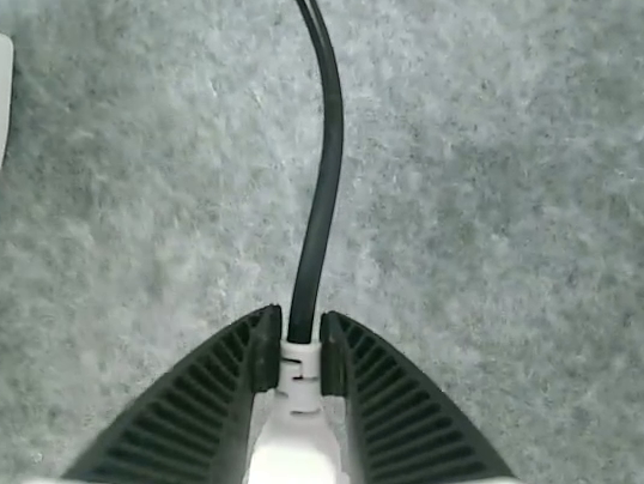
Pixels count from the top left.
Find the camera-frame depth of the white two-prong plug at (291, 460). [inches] 4.9
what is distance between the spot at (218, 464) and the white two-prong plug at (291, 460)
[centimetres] 4.4
